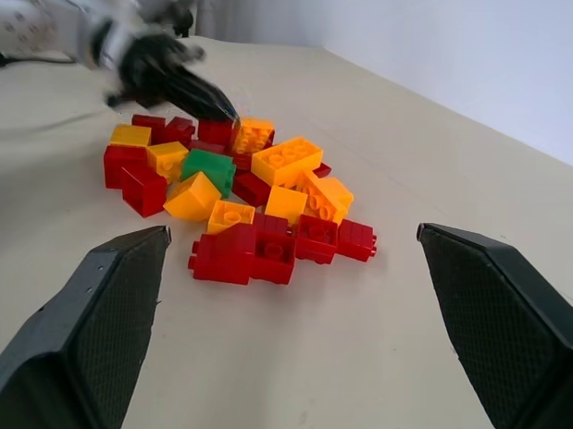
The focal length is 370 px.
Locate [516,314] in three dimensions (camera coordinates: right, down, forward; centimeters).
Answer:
(4.1, 1.8, 6.5)

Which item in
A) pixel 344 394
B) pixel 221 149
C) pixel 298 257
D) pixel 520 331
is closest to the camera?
pixel 520 331

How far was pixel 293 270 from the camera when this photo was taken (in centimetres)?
26.7

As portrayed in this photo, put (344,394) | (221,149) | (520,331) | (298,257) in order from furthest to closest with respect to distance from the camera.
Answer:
1. (221,149)
2. (298,257)
3. (344,394)
4. (520,331)

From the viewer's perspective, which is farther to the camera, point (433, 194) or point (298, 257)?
point (433, 194)

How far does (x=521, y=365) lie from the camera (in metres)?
0.064

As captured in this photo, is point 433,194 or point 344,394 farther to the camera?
point 433,194

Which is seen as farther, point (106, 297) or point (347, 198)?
point (347, 198)

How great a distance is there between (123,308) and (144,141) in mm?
267

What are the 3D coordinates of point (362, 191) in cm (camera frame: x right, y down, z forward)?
(7.8, -2.4, 38.2)

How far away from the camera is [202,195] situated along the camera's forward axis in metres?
0.279

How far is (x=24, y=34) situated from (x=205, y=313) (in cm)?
26.2

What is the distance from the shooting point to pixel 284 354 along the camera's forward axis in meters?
0.210

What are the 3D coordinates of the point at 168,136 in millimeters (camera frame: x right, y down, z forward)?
(-111, -74, 344)

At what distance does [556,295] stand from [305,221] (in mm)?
220

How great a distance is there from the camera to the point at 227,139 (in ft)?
1.187

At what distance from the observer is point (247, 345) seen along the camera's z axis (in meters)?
0.210

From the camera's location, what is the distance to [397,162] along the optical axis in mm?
463

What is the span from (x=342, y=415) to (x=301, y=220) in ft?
0.451

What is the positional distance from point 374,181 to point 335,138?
10.5 centimetres

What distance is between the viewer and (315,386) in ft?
0.651

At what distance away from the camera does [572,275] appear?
12.92 inches

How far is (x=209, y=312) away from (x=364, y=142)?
1.128 ft
